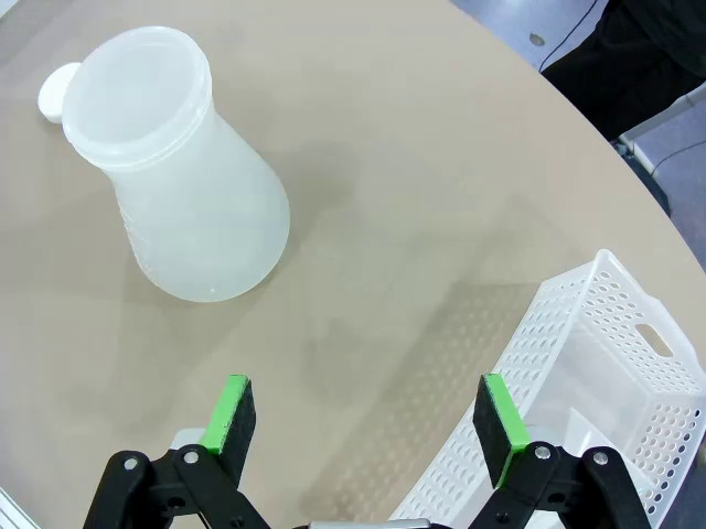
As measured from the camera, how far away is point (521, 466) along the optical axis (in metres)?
0.08

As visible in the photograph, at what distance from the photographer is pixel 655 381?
0.29 metres

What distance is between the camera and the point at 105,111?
0.296 feet

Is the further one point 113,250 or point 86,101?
point 113,250

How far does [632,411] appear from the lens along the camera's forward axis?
30.0 centimetres

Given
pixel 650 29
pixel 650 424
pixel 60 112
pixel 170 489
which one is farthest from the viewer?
pixel 650 29

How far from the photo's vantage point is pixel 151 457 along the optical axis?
0.23 metres

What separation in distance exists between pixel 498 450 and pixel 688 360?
0.27 m

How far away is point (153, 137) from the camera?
0.309ft

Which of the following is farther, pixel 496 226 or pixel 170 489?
pixel 496 226

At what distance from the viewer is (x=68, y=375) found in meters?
0.22

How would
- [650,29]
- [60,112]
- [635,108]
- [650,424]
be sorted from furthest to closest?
1. [635,108]
2. [650,29]
3. [650,424]
4. [60,112]

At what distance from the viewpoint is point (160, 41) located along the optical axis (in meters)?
0.10

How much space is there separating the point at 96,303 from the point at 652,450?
1.564 feet

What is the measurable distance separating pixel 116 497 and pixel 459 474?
0.667ft

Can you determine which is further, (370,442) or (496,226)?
(496,226)

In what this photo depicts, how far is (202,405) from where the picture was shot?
240mm

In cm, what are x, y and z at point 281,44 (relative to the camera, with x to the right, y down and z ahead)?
(-5.9, -18.2, 28.4)

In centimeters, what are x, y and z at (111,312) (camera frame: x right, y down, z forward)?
(-16.5, 2.9, 23.6)

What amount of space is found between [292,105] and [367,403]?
221 mm

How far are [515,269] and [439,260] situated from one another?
0.07 m

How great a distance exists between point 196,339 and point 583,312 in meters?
0.30

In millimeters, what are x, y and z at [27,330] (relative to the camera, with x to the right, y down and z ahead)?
(-241, 44, 220)
